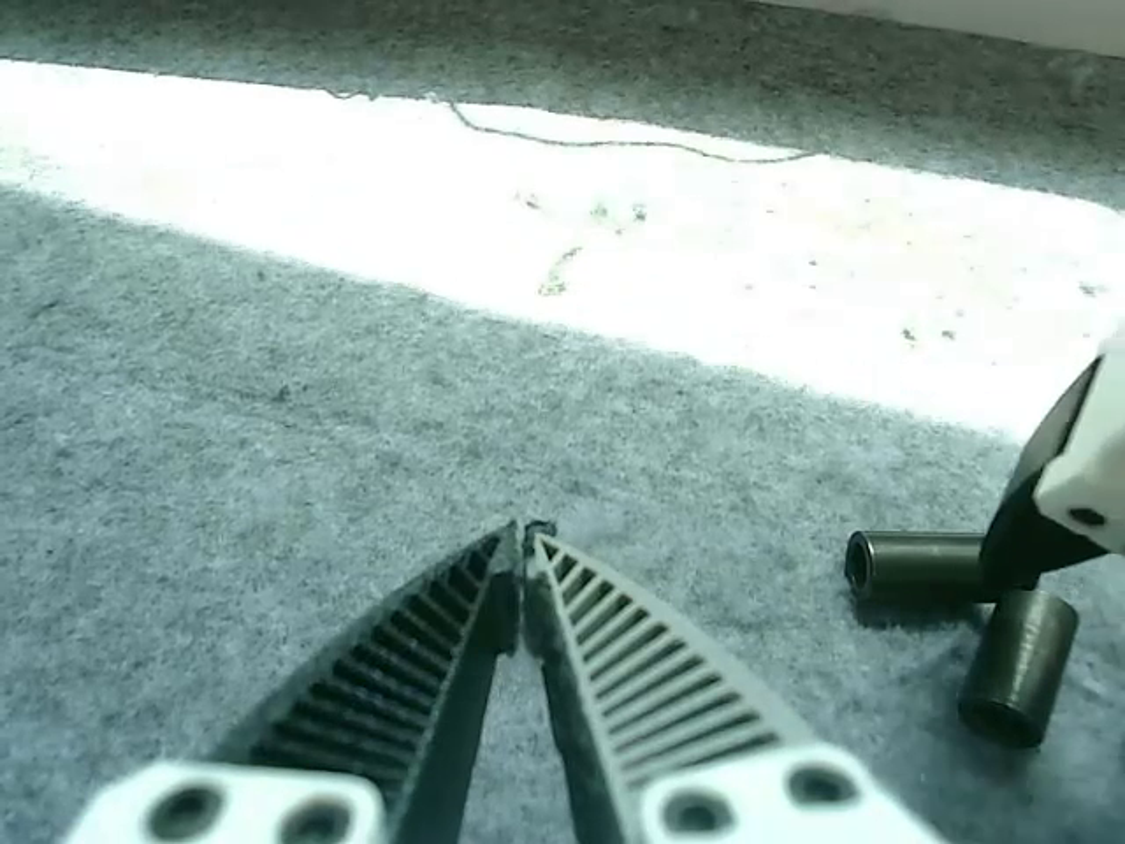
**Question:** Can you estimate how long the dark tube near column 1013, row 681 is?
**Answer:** Approx. 37 mm

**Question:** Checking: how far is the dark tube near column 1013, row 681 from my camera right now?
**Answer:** Approx. 181 mm

